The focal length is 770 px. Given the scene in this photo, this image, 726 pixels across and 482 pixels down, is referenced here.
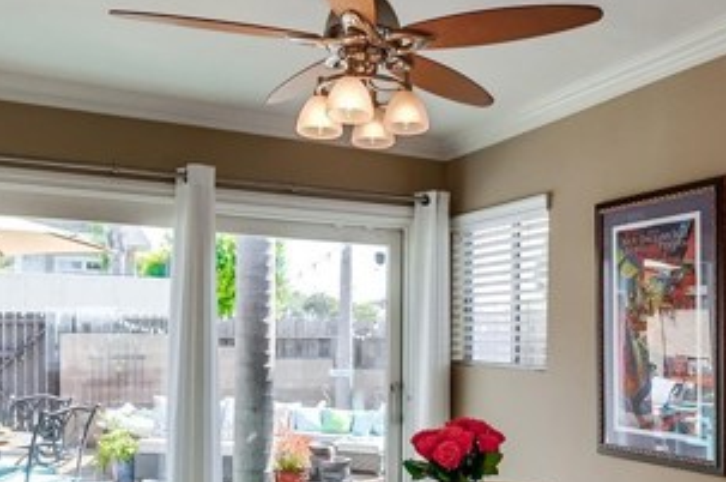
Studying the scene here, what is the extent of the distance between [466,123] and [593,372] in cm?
166

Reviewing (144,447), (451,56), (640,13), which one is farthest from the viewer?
(144,447)

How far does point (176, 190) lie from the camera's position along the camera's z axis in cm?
417

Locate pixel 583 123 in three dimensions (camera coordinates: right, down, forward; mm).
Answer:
(1084, -566, 3761)

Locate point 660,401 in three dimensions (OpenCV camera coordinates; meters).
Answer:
(1.26, 0.68, 3.11)

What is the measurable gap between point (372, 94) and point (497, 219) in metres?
2.24

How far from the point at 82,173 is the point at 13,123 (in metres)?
0.37

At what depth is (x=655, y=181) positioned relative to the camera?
10.8ft

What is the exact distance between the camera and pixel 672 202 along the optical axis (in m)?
3.13

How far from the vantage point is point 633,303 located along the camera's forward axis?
10.8ft

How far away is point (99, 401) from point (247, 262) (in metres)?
1.07

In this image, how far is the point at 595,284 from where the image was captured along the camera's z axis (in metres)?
3.54

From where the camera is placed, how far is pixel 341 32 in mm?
2208

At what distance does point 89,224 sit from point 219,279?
0.69 m

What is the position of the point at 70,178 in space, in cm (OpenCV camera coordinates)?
(-142, -28, 403)

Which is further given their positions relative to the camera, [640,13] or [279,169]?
[279,169]

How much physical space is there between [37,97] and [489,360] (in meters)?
2.68

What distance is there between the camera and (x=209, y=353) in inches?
159

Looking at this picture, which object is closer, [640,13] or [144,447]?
[640,13]

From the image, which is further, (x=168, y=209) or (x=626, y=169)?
(x=168, y=209)

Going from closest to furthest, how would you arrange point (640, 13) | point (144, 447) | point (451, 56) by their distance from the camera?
point (640, 13)
point (451, 56)
point (144, 447)

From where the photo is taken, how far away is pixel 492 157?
448 centimetres

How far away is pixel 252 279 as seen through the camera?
4448 millimetres
